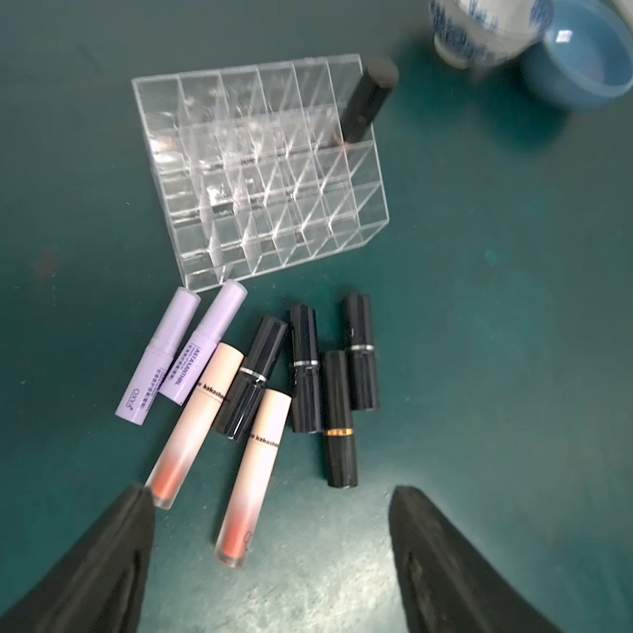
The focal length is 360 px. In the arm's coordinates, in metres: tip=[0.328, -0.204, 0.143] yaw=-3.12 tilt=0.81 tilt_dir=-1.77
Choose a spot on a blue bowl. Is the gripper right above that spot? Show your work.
Blue bowl: at (578, 82)
Where the gripper would land: (226, 464)
Offset right in the picture ~ 0.308 m
Offset up in the picture ~ 0.299 m
Picture right, in the arm's axes = (cos(yaw), sin(yaw)) = (cos(-3.12), sin(-3.12)) = (-1.000, -0.022)
Picture up, in the arm's axes = (-sin(yaw), cos(yaw)) = (0.022, -1.000)
Move = offset right * picture right + offset up * picture up = 0.308 * (-1.000, -0.022) + 0.299 * (0.022, -1.000) = (-0.301, -0.306) m
New position = tip + move = (0.328, -0.204) + (-0.301, -0.306) = (0.027, -0.510) m
Length of the move = sqrt((-0.301)**2 + (-0.306)**2) = 0.429 m
Lined up (within 0.02 m)? 0.429 >= 0.02, so no
